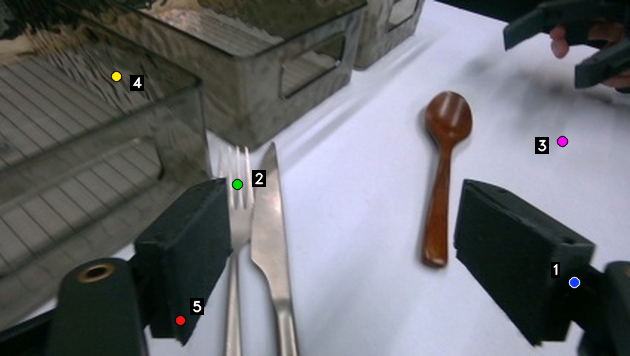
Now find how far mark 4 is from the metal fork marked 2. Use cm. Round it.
Roughly 12cm

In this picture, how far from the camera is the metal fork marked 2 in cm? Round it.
Roughly 22cm

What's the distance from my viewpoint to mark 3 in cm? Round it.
Roughly 30cm

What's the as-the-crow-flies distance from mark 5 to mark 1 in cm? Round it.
Roughly 8cm

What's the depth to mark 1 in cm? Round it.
Roughly 7cm

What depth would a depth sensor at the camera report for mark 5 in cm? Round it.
Roughly 7cm

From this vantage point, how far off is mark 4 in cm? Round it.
Roughly 23cm

